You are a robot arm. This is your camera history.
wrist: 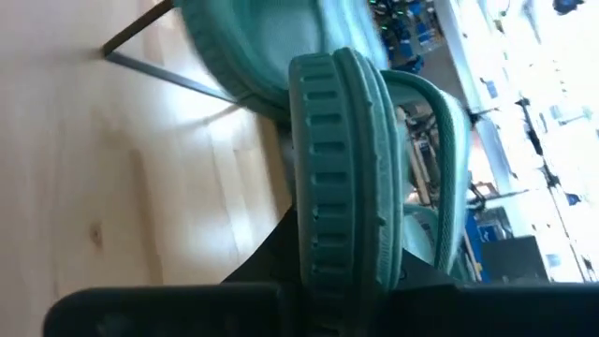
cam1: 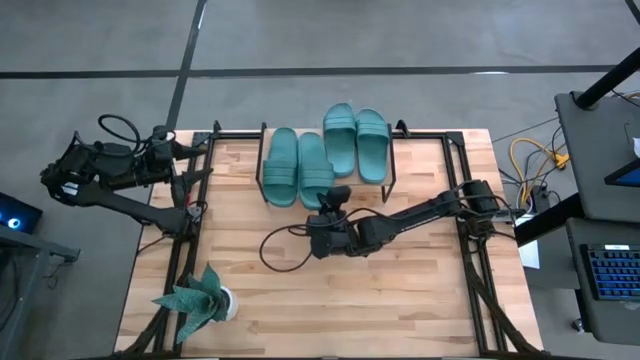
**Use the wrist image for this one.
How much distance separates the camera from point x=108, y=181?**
23.9 cm

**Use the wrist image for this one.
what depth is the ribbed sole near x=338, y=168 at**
6.2 cm

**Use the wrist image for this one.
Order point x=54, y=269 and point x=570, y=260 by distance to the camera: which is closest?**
point x=54, y=269

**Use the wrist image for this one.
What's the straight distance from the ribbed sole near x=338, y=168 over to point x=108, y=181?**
23.8 cm

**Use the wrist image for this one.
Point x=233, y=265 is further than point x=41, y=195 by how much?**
13.9 cm

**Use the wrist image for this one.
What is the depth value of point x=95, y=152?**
23.8 cm

